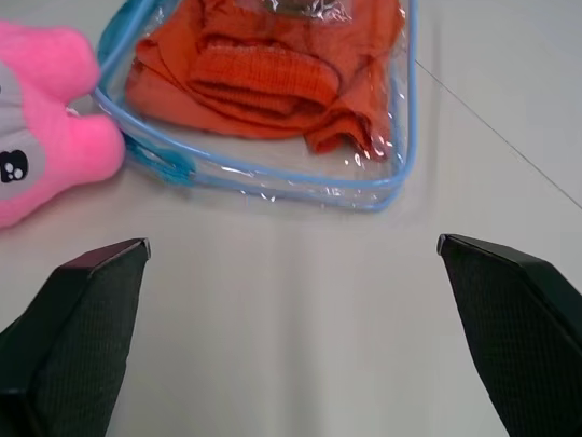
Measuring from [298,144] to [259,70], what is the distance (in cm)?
5.1

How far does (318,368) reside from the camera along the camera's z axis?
20.5 cm

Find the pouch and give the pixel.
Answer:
[399, 84]

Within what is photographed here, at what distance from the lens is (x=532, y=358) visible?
70mm

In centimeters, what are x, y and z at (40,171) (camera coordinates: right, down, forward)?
(-11.7, -2.2, 19.3)

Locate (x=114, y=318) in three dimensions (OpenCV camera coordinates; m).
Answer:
(-0.033, 0.019, 0.079)

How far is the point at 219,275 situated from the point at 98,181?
94 millimetres

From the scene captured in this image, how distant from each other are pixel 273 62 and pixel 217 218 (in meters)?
0.105

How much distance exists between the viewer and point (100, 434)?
0.235ft

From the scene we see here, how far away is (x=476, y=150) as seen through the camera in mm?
301

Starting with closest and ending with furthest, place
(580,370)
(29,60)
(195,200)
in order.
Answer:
(580,370) < (29,60) < (195,200)

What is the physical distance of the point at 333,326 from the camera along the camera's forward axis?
0.217 meters

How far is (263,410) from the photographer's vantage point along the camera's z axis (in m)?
0.192

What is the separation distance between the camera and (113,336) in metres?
0.078

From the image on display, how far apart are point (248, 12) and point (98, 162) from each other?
0.476ft

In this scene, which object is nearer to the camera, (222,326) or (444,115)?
(222,326)

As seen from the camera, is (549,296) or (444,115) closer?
(549,296)

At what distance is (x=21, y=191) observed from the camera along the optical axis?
192 millimetres
